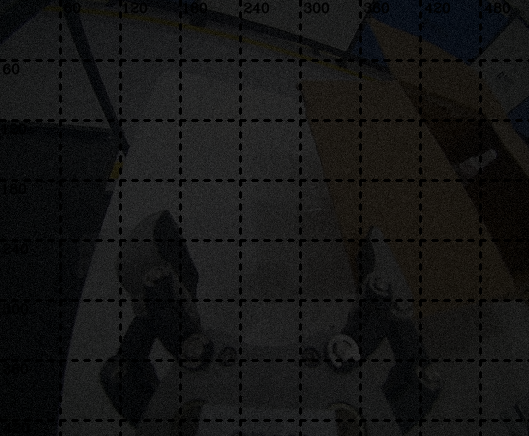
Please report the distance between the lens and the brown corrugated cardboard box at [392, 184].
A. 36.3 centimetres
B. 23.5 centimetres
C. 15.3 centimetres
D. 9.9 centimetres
C
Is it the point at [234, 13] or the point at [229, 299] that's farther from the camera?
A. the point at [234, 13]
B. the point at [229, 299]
A
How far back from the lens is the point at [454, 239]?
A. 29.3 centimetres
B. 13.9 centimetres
B
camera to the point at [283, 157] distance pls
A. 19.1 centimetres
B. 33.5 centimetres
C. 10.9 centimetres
B
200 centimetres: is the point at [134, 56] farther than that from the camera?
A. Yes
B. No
B
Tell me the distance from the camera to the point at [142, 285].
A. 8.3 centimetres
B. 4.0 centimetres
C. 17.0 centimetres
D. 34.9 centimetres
A
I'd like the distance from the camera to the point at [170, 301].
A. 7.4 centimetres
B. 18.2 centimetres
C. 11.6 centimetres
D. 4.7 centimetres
A
